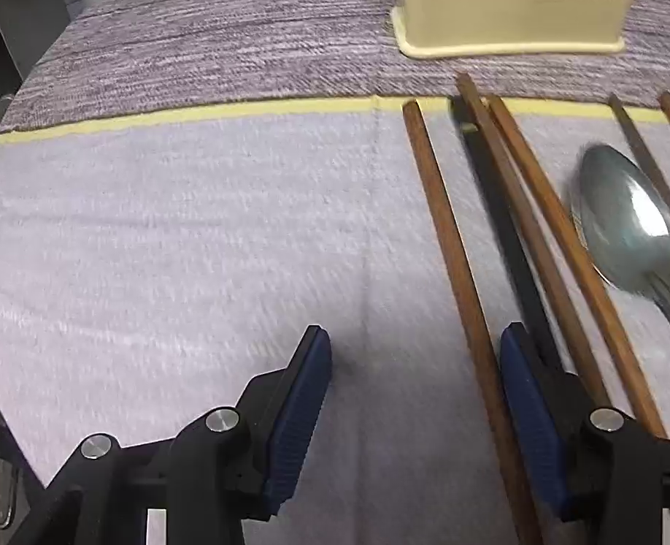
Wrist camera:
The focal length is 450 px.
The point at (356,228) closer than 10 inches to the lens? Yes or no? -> yes
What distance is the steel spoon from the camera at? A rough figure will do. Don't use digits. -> five inches
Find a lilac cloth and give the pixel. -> (195,242)
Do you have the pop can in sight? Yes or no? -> no
